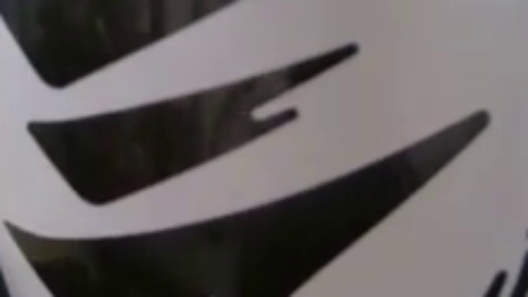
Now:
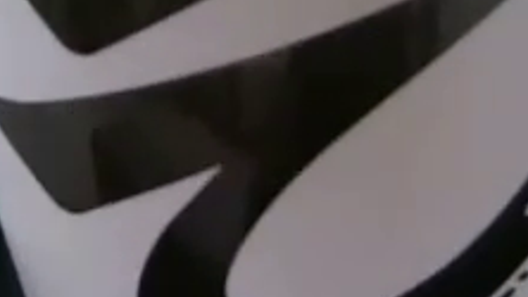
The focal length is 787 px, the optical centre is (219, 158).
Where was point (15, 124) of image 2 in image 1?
on the gripper
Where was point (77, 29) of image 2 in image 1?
on the gripper
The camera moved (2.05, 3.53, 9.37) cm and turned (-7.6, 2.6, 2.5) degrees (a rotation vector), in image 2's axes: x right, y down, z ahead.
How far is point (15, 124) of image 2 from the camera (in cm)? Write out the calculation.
Match in image 1: it moves with the camera, so can't triangulate
Estimated depth ~ 6.2 cm
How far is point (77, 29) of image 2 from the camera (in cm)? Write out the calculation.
Match in image 1: it moves with the camera, so can't triangulate
Estimated depth ~ 5.5 cm
